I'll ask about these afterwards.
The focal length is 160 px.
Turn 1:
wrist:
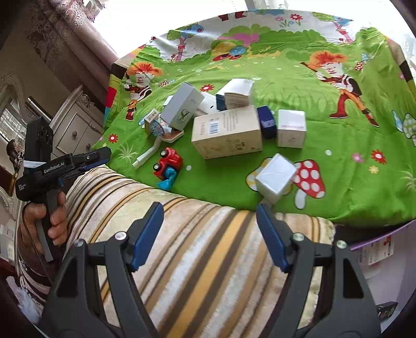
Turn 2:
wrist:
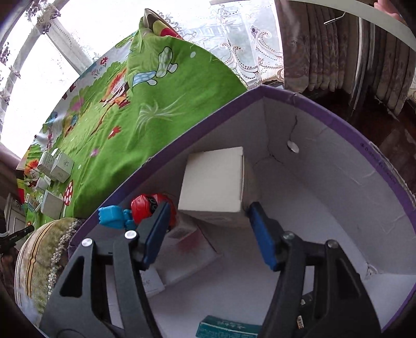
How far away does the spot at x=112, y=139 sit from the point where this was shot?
~19.3cm
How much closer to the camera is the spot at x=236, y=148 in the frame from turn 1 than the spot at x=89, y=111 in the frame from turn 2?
17.6cm
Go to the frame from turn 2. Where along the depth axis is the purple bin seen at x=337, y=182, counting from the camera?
~11.5cm
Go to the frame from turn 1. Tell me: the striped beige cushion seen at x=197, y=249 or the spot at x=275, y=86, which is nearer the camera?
The striped beige cushion seen at x=197, y=249
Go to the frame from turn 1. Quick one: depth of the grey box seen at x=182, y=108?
~27.1cm
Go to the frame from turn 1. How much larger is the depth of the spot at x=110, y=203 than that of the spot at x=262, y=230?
~9.9cm
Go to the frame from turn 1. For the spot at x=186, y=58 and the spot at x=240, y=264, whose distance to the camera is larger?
The spot at x=186, y=58
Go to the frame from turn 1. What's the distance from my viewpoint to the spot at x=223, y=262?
~11.1cm
